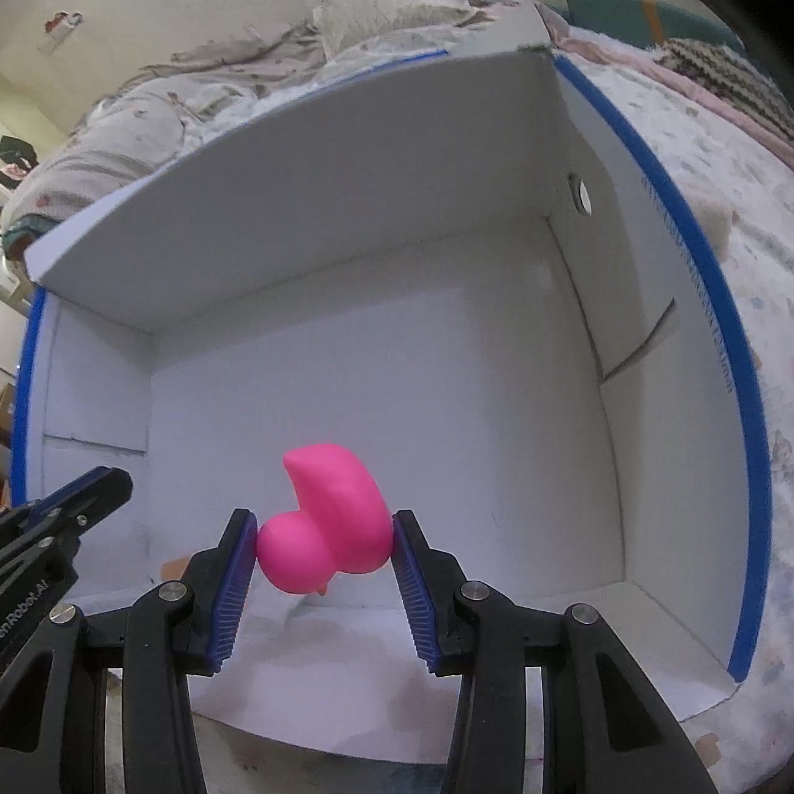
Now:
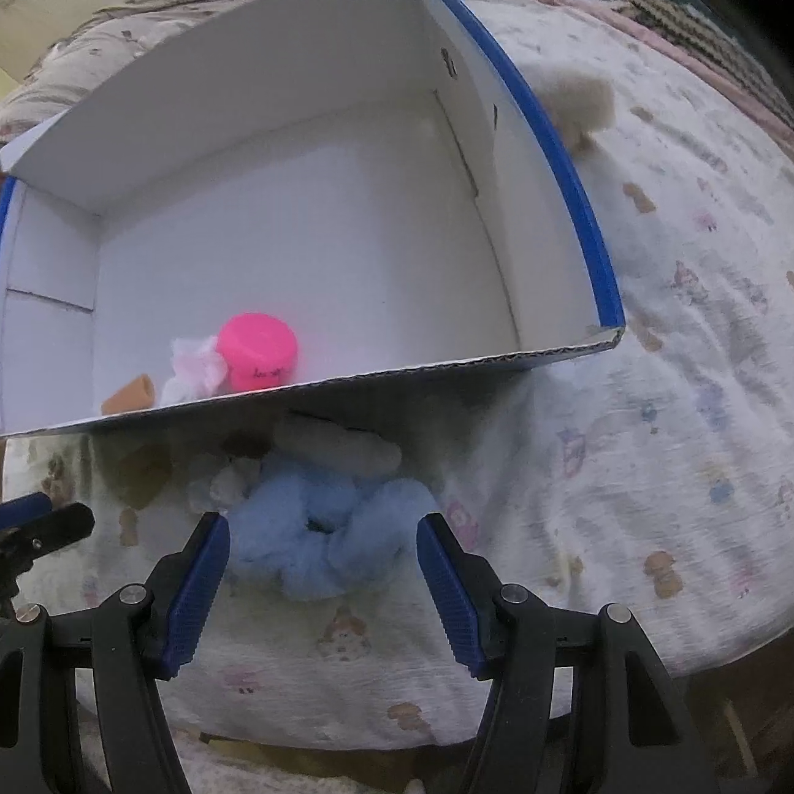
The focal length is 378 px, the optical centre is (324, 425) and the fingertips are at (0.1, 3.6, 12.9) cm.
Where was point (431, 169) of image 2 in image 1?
[549, 334]
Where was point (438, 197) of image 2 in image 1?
[557, 374]
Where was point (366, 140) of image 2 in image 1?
[471, 283]
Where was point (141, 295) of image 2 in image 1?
[202, 450]
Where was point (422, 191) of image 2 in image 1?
[539, 365]
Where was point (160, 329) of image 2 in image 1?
[222, 489]
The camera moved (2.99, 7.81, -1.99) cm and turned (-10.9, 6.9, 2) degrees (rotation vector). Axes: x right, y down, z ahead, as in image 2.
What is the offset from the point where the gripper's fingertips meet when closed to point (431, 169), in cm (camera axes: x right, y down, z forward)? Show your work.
Match in image 1: (549, 334)
Lens distortion: too large to triangulate
Estimated depth ~ 19.4 cm
Right of the camera ~ 6.8 cm
Down from the camera ~ -16.3 cm
From the fingertips = (right, down, depth) - fingertips = (6.8, -16.3, 19.4) - (0.1, 3.6, 12.9) = (6.7, -19.9, 6.5) cm
Between the fingers? no
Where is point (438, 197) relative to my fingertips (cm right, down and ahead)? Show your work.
Match in image 1: (557, 374)
Lens distortion: too large to triangulate
Estimated depth ~ 19.5 cm
Right of the camera ~ 7.0 cm
Down from the camera ~ -14.1 cm
From the fingertips = (right, down, depth) - fingertips = (7.0, -14.1, 19.5) - (0.1, 3.6, 12.9) = (6.9, -17.7, 6.6) cm
Between the fingers? no
